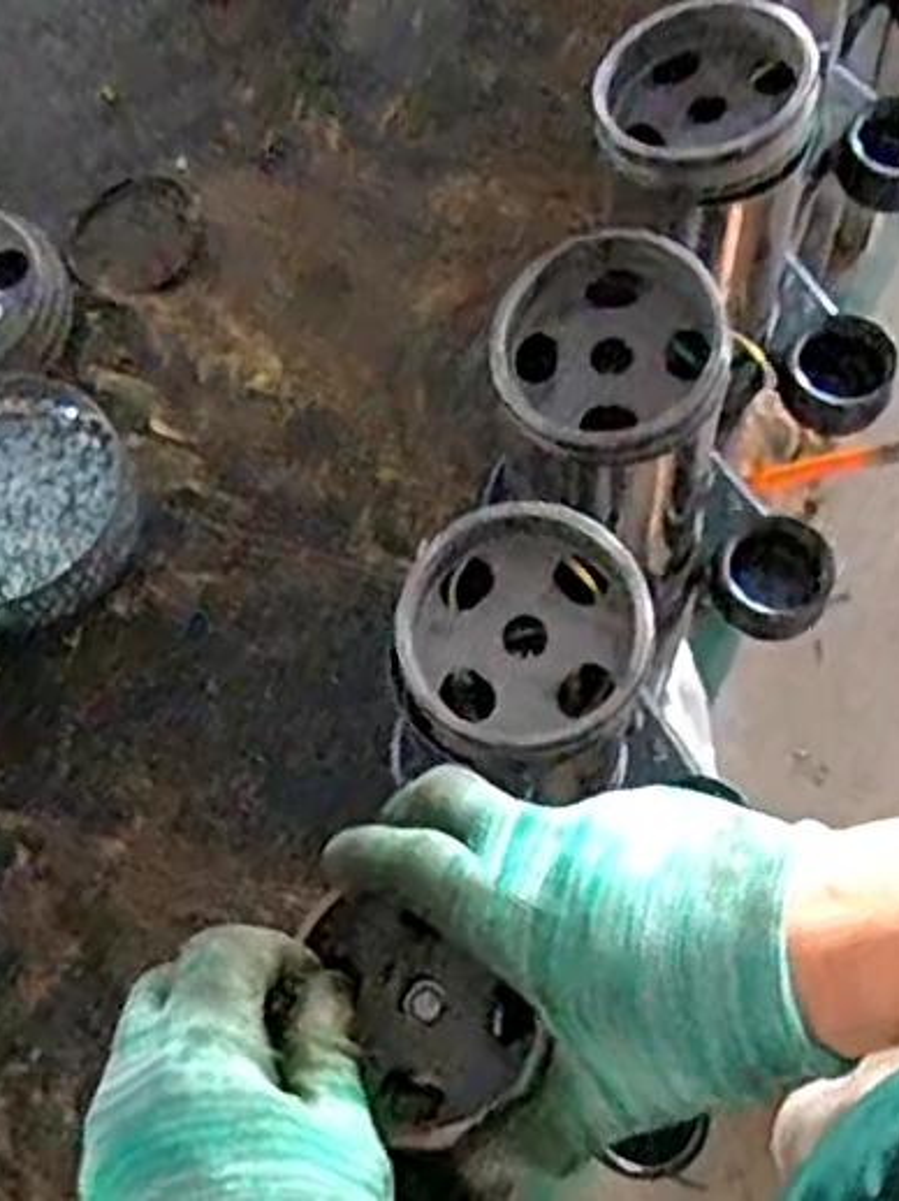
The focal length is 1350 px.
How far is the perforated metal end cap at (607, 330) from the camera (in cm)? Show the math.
Endpoints: (486, 347), (731, 347)
Real size ≈ 9.4 cm
Size in pixels = 731 - 486 = 245 px
Depth = focal length * real size / size in pixels = 1350 * 9.4 / 245 = 51.8 cm
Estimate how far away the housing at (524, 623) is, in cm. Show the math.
Endpoints: (522, 501), (524, 767)
Real size ≈ 9.5 cm
Size in pixels = sqrt((524 - 522)^2 + (767 - 501)^2) = 266 px
Depth = focal length * real size / size in pixels = 1350 * 9.5 / 266 = 48.2 cm
